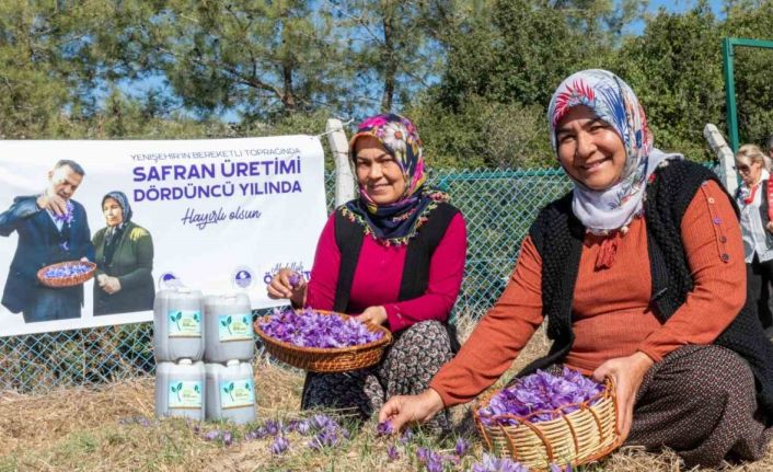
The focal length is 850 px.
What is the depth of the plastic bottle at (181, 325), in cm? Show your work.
Edge pixels: (178, 287), (178, 360)
Actual size ≈ 34.7 cm
Size in pixels = 360 − 287 = 73 px
Distance = focal length × actual size ÷ size in pixels = 850 × 34.7 ÷ 73 = 404.0 cm
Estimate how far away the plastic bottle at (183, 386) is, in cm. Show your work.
Edge pixels: (184, 358), (184, 418)
Actual size ≈ 28.1 cm
Size in pixels = 418 − 358 = 60 px
Distance = focal length × actual size ÷ size in pixels = 850 × 28.1 ÷ 60 = 398.1 cm
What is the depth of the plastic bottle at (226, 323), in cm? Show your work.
Edge pixels: (224, 294), (224, 363)
Actual size ≈ 34.1 cm
Size in pixels = 363 − 294 = 69 px
Distance = focal length × actual size ÷ size in pixels = 850 × 34.1 ÷ 69 = 420.1 cm
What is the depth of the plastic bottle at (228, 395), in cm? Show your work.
Edge pixels: (233, 359), (233, 424)
Actual size ≈ 31.3 cm
Size in pixels = 424 − 359 = 65 px
Distance = focal length × actual size ÷ size in pixels = 850 × 31.3 ÷ 65 = 409.3 cm
